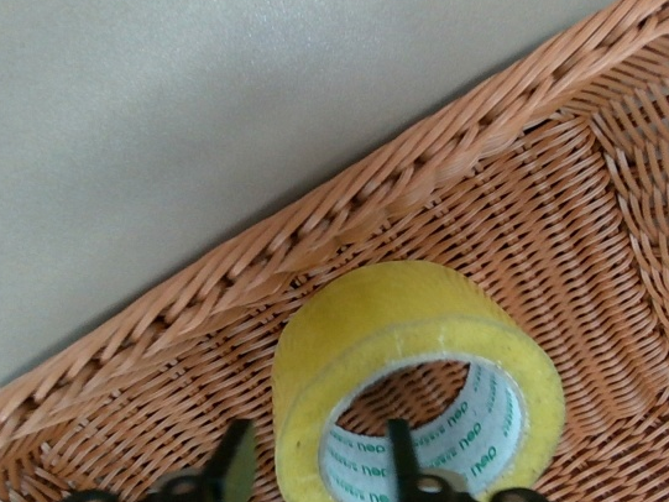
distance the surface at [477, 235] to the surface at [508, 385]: 2.6 inches
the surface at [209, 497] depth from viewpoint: 4.5 inches
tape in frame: yes
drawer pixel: no drawer visible
